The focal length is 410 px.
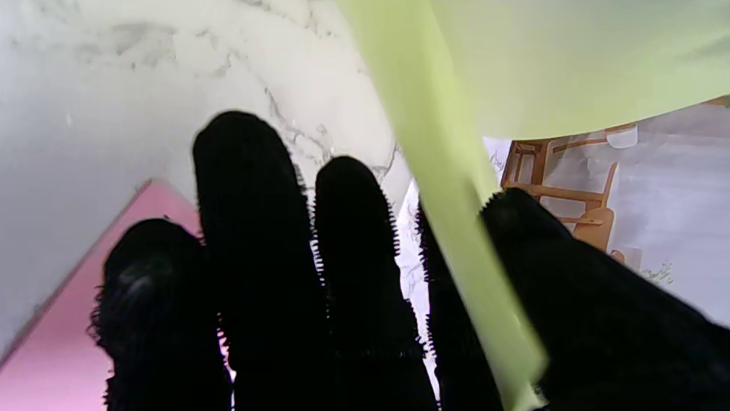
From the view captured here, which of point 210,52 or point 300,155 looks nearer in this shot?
point 210,52

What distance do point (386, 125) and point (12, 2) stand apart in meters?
0.178

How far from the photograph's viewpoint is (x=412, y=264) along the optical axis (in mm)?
313

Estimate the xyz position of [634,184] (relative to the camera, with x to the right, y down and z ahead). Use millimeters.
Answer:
(464, -37, 663)

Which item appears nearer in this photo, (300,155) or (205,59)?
(205,59)

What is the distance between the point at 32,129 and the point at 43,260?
1.38 inches

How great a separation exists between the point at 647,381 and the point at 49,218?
143mm

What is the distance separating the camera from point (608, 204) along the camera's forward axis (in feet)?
2.189

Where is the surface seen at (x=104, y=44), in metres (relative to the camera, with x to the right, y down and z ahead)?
(-0.073, -0.045, 0.123)

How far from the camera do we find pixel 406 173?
0.933 feet

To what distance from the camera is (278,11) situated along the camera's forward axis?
6.81 inches

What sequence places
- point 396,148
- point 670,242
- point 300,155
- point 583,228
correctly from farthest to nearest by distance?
point 583,228, point 670,242, point 396,148, point 300,155

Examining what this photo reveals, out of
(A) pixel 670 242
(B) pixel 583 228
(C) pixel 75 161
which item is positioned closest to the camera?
(C) pixel 75 161

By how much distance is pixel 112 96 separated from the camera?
126 mm

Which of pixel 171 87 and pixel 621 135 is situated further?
pixel 621 135

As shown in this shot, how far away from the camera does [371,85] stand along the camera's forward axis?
23.5 centimetres

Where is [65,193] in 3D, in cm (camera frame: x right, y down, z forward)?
(-8.3, -0.3, 11.9)

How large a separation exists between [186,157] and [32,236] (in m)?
0.049

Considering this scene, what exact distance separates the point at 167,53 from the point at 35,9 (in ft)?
0.113

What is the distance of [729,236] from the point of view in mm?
544

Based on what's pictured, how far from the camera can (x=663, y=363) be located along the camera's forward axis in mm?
56

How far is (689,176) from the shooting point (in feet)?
2.044

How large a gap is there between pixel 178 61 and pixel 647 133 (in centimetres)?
79.6
